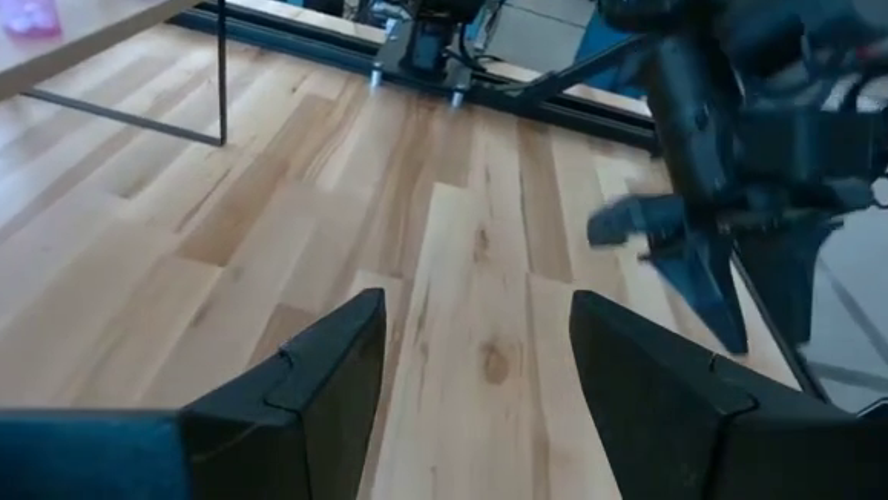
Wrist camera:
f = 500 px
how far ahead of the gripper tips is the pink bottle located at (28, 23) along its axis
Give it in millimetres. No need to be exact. approximately 159 mm
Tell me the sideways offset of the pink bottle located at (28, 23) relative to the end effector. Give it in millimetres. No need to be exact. 210 mm left
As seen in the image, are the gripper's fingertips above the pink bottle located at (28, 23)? no
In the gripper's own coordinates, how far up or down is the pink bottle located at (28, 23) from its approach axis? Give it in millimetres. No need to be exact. 67 mm up
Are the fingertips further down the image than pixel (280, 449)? no
